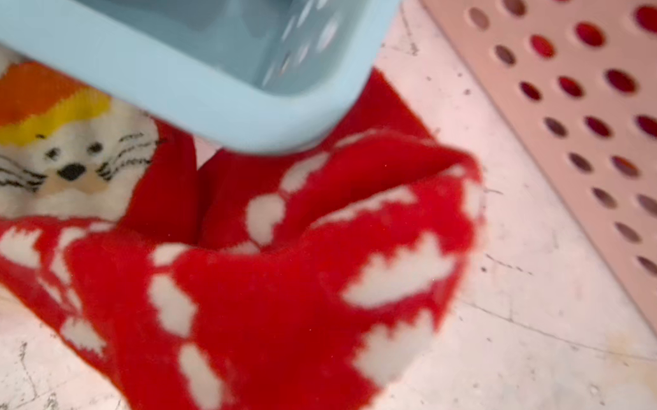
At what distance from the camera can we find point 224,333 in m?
0.061

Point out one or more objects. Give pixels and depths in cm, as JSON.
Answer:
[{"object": "red-and-white sock", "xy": [267, 322], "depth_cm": 6.1}]

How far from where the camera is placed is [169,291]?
61 mm

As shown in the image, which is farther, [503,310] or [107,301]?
[503,310]

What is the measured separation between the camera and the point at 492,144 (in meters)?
0.194

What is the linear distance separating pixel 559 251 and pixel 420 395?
0.259 feet

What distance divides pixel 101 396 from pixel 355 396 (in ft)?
0.427

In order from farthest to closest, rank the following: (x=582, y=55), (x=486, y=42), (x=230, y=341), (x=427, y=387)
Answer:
(x=427, y=387) → (x=486, y=42) → (x=582, y=55) → (x=230, y=341)

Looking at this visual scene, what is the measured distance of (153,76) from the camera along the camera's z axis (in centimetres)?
6.6

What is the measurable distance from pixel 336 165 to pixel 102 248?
4.2 cm

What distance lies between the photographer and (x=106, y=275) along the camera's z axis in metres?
0.064

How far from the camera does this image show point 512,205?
200mm

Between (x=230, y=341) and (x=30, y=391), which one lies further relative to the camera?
(x=30, y=391)

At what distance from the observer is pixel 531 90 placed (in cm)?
17.2

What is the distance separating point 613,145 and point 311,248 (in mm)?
129

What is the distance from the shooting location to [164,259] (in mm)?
62

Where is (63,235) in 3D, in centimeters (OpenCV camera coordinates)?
(-4.7, 0.6, 6.8)

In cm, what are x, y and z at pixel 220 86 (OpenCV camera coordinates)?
(-1.8, -1.9, 6.9)
